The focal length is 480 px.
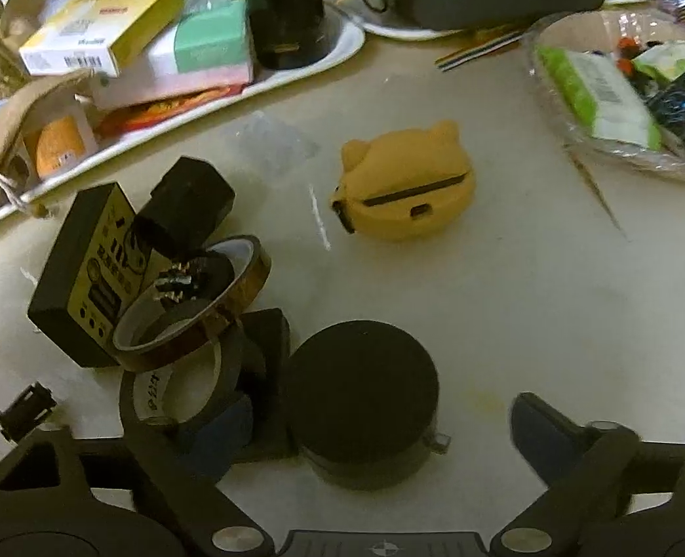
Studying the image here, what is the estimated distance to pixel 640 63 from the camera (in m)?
0.318

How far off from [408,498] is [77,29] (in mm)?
386

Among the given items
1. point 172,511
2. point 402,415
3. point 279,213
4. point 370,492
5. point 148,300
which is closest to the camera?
point 172,511

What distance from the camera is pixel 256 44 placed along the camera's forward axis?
37.2 cm

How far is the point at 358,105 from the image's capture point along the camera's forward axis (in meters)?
0.348

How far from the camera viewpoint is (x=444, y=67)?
0.372 m

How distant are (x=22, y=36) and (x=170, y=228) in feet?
1.031

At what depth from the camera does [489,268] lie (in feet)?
0.808

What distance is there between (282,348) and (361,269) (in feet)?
0.217

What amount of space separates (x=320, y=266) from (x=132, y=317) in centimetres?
10.2

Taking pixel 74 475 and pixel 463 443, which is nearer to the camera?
pixel 74 475

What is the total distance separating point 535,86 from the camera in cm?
33.4

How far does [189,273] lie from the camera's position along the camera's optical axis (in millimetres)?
243

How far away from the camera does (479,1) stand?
1.112 feet

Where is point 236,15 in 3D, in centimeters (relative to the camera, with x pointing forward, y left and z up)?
(35.0, 8.9, 21.1)

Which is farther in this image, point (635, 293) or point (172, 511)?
point (635, 293)

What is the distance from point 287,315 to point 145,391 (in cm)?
8.1

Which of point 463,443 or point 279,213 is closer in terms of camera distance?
point 463,443

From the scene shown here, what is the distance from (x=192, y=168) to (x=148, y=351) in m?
0.116

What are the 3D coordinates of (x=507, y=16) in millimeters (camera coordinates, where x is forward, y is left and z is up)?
(353, -134, 221)

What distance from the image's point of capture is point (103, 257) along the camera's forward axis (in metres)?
0.229

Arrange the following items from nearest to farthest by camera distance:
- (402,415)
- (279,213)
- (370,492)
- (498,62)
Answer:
(402,415)
(370,492)
(279,213)
(498,62)

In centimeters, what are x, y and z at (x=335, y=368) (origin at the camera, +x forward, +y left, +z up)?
(17.6, 0.3, -3.2)
